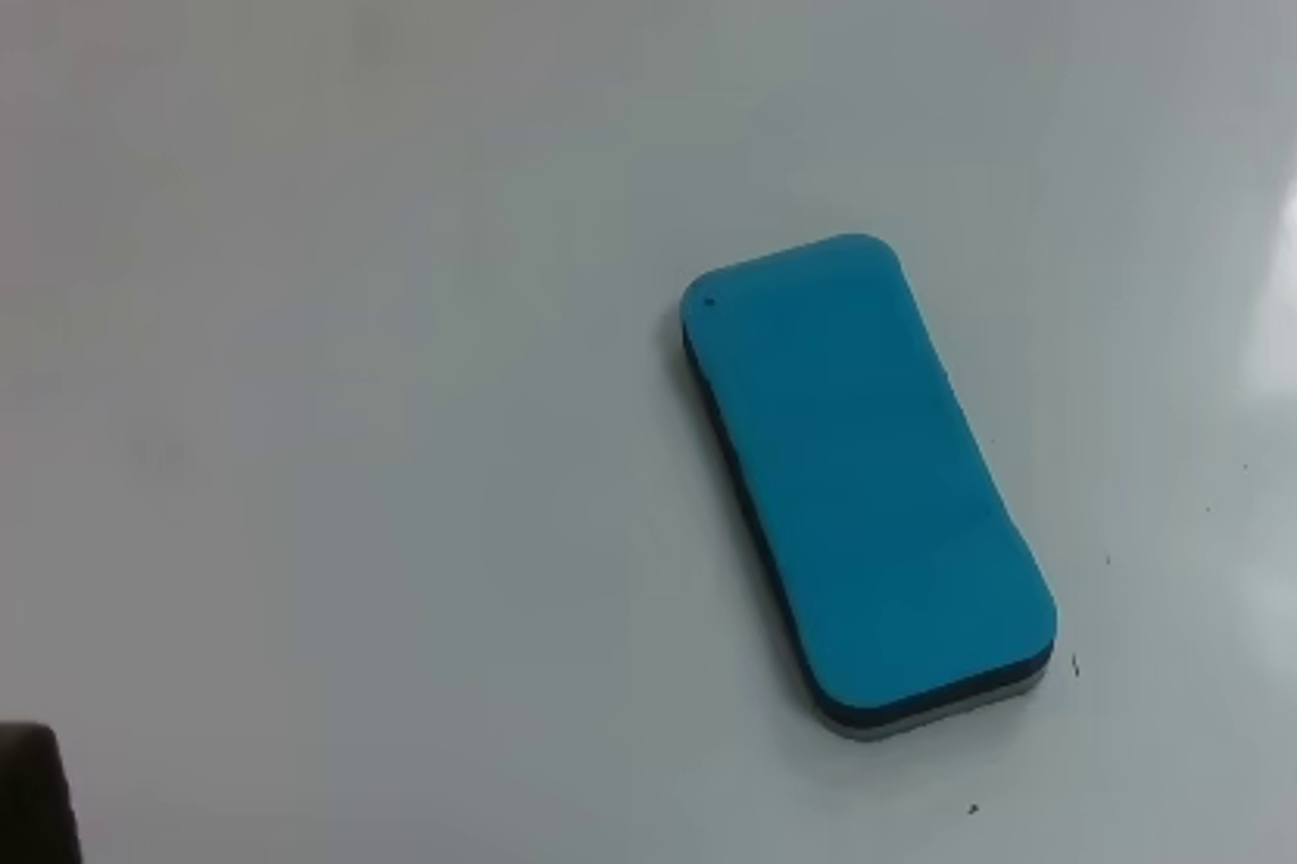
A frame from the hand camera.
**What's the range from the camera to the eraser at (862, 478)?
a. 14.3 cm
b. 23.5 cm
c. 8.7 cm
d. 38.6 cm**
d

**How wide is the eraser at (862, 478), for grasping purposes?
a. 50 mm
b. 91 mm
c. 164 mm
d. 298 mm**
a

